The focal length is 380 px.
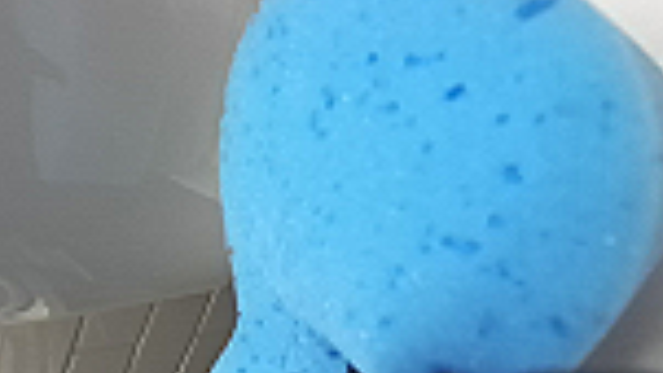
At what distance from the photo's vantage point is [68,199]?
0.207m

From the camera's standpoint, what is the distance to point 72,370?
0.472 metres

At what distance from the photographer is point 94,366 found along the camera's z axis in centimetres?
48.9

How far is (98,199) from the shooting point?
21.8cm

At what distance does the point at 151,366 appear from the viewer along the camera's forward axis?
0.551 m

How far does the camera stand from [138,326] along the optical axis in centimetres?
50.6

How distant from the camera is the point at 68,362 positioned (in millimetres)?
462

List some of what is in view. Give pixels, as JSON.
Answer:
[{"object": "sponge", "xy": [436, 186]}]

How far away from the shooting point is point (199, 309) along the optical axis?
22.09 inches
